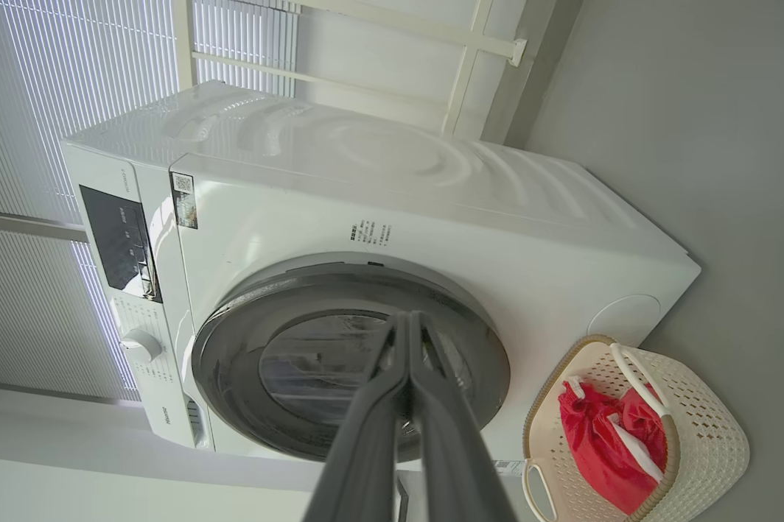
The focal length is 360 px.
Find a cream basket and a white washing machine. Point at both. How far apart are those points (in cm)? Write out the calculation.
Cream basket: pixel (709, 451), depth ≈ 38.6 cm
White washing machine: pixel (294, 219), depth ≈ 44.4 cm
Difference in the image plane ≈ 54.4 cm
Depth difference = 44.4 - 38.6 = 5.8 cm
Straight-line distance = sqrt(difference in the image plane^2 + depth difference^2) = sqrt(54.4^2 + 5.8^2) = 54.7 cm
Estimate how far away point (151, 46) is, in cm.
122.9
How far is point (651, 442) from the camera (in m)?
0.477
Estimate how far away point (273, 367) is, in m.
0.613
